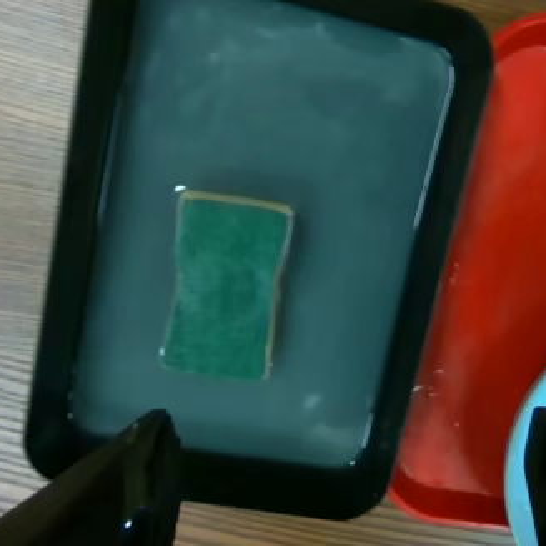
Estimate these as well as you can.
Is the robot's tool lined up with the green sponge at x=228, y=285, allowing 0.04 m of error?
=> no
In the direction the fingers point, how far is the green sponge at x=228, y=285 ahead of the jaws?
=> approximately 6 in
